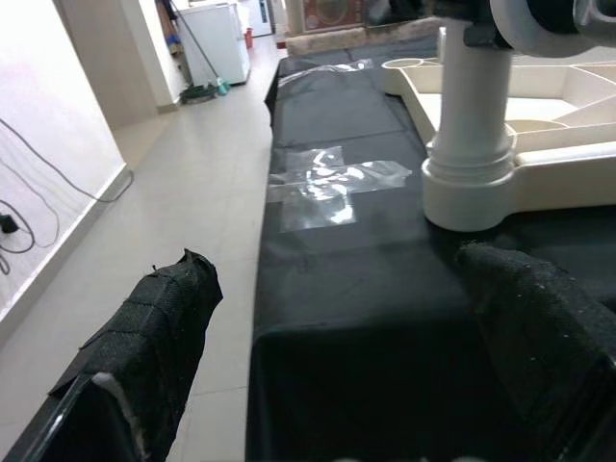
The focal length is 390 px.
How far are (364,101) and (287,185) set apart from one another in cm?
24.5

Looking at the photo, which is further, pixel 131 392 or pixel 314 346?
pixel 314 346

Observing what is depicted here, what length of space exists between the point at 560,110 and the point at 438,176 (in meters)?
0.26

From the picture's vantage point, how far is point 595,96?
0.40 metres

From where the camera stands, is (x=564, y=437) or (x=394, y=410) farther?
(x=394, y=410)

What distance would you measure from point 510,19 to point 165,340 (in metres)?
0.18

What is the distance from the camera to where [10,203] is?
131.7cm

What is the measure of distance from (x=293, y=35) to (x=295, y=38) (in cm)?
5.4

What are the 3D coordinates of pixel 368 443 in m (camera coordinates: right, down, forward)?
(0.033, 0.122, 0.234)

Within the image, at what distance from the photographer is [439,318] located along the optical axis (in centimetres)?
20.9

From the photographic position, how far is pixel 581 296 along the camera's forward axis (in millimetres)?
69

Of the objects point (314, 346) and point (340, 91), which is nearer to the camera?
point (314, 346)

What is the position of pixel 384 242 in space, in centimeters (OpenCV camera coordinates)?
(4.9, 0.4, 26.9)

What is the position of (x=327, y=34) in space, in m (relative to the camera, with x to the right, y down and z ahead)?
(0.044, -0.605, 1.163)

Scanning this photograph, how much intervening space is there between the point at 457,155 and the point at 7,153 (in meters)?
1.59

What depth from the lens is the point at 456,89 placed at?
222 mm

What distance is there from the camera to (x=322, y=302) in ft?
0.75

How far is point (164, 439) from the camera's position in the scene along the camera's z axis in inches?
2.88

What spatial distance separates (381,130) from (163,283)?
0.41 m

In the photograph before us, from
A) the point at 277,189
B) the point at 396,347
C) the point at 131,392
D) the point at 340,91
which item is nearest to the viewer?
the point at 131,392

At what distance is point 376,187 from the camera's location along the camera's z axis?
33.8 centimetres

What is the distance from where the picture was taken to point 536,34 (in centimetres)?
16.8

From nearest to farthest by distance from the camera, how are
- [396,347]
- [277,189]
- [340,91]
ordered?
[396,347]
[277,189]
[340,91]
